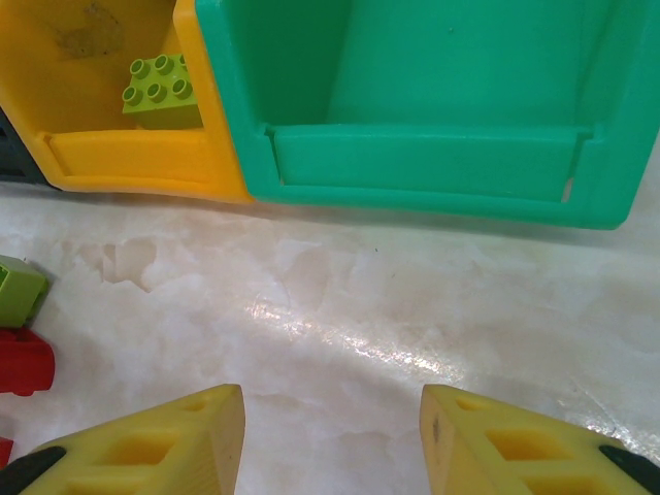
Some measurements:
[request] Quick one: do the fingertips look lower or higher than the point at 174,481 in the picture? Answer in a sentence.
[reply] In the picture, the fingertips appear higher than the point at 174,481.
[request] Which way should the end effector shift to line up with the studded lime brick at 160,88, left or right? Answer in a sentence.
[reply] From the hand's current position, the studded lime brick at 160,88 is to the left.
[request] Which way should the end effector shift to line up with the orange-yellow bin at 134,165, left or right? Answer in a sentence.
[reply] From the hand's current position, the orange-yellow bin at 134,165 is to the left.
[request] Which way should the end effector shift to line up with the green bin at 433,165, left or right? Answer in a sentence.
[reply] From the hand's current position, the green bin at 433,165 is to the right.
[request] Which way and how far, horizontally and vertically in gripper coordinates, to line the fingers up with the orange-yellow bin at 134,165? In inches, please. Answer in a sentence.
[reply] The alignment correction needed for the orange-yellow bin at 134,165 in the end effector's frame is 3.3 inches left and 1.2 inches up.
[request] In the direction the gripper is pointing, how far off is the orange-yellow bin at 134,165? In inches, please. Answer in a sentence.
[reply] The gripper's remaining advance to be level with the orange-yellow bin at 134,165 is 4.2 inches.
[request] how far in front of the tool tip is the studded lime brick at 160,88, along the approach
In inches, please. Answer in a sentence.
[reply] In the pointing direction, the distance still to close between the jaws and the studded lime brick at 160,88 is 5.7 inches.
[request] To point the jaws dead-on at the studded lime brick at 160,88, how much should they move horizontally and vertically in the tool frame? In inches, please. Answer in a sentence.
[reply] In the tool frame, pointing the fingers straight at the studded lime brick at 160,88 calls for a shift of 3.3 inches left and 2.3 inches up.
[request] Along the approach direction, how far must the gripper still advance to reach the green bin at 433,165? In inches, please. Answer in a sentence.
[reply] The gripper's remaining advance to be level with the green bin at 433,165 is 2.1 inches.
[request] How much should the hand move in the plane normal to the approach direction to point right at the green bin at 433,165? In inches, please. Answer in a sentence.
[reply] The sideways and vertical offset from the gripper's axis to the green bin at 433,165 is 1.2 inches right and 1.7 inches up.
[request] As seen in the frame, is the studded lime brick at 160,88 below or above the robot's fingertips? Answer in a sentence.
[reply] In the frame, the studded lime brick at 160,88 is above the robot's fingertips.
